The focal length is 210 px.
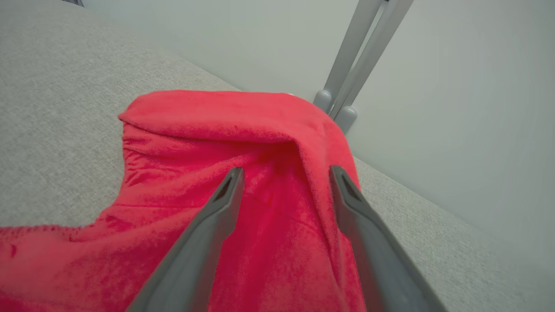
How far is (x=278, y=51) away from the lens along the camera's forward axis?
494 mm

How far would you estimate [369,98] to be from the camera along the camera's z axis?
447 millimetres

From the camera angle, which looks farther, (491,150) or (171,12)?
(171,12)

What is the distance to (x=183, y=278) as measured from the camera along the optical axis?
6.1 centimetres

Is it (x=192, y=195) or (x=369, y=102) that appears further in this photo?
(x=369, y=102)

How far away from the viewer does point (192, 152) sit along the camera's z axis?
0.480 feet

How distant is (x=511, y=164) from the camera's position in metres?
0.38

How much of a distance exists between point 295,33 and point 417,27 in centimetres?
22.7

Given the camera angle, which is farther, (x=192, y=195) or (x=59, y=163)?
(x=59, y=163)

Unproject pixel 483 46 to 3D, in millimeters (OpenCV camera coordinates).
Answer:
(313, -165, 307)

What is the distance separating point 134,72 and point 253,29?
32.9cm

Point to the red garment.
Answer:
(260,129)

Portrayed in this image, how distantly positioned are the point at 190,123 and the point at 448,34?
40.7cm

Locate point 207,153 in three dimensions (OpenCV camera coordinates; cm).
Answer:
(-4.8, -0.1, 14.6)

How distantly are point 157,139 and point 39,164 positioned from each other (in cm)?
9.6

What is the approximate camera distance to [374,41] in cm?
37.9

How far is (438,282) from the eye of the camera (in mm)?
170

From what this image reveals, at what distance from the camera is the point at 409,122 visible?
436 millimetres
